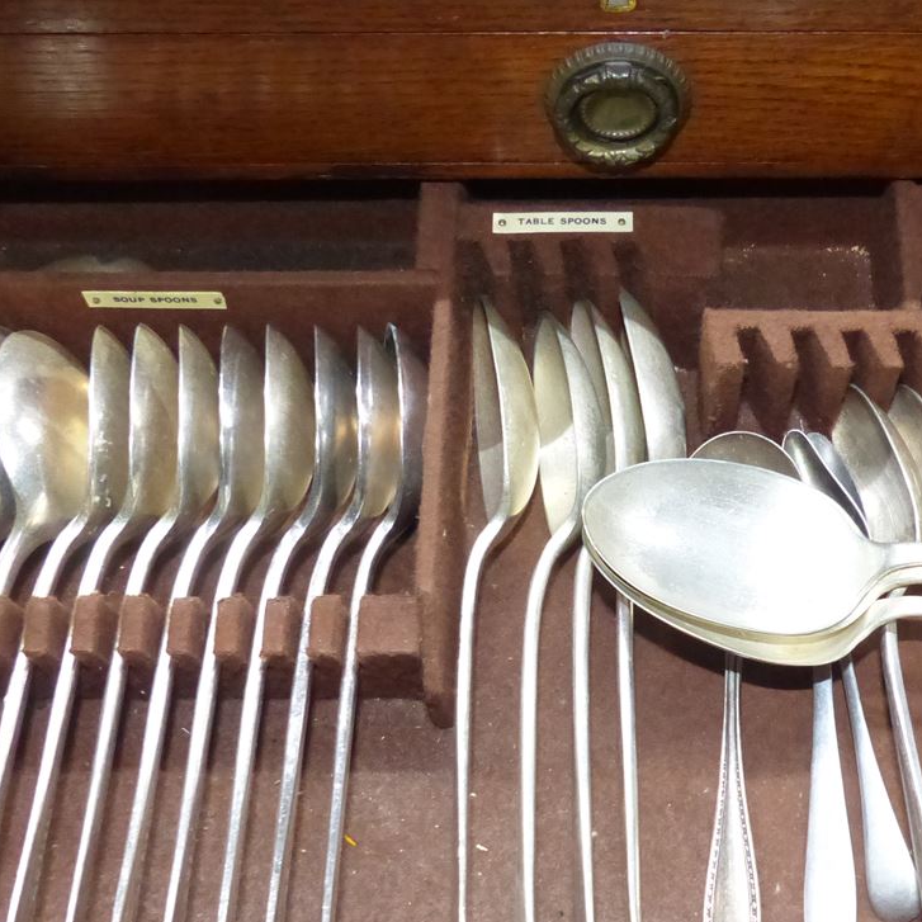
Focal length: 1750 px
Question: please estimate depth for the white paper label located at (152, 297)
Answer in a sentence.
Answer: The distance from the camera to the white paper label located at (152, 297) comes out to 490 mm.

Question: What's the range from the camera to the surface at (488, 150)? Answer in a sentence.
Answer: Along the camera's viewing axis, the surface at (488, 150) is 480 mm out.

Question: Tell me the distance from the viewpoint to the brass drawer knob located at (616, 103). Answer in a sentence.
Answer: The distance between the lens and the brass drawer knob located at (616, 103) is 460 mm.

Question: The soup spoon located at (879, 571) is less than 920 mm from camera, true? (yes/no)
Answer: yes

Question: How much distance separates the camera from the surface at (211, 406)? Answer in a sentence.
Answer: The z-distance from the camera to the surface at (211, 406) is 496 mm.

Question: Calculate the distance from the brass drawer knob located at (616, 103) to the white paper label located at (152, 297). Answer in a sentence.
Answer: distance from the brass drawer knob located at (616, 103) to the white paper label located at (152, 297) is roughly 141 mm

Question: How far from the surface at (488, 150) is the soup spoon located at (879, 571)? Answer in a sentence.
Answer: Taking depth into account, the soup spoon located at (879, 571) and the surface at (488, 150) are 160 mm apart.

